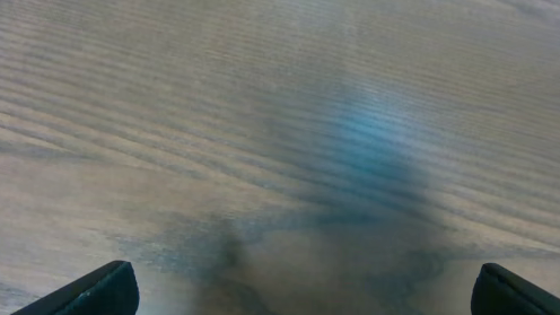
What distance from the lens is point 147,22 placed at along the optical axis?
0.756ft

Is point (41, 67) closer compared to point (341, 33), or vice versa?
point (41, 67)

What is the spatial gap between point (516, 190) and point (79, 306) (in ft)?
0.698

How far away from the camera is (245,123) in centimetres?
20.4

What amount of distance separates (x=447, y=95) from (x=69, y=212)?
219 millimetres

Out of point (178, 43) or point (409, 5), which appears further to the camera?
point (409, 5)

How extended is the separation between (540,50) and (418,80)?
103mm

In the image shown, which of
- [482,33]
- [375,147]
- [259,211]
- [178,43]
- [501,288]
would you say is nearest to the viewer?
[501,288]

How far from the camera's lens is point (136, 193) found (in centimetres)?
18.4

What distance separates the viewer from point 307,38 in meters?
0.234

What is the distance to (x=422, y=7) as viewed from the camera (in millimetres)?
256

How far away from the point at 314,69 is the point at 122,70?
112mm

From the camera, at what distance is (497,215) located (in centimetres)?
19.1

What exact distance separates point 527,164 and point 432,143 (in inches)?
2.29

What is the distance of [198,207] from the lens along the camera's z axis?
18.3 centimetres

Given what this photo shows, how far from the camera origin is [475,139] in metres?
0.211

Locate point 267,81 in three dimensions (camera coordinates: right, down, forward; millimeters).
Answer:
(-7, -45, 217)

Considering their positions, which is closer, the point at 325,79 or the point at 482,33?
the point at 325,79

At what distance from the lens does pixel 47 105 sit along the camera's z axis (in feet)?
0.659

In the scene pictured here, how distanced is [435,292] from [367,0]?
19.5 centimetres

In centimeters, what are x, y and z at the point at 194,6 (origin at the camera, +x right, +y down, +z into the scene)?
(-5.5, -9.8, 23.9)

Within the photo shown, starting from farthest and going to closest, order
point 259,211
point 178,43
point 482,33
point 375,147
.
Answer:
point 482,33 → point 178,43 → point 375,147 → point 259,211

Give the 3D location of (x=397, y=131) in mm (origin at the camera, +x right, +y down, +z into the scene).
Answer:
(69, -15, 209)
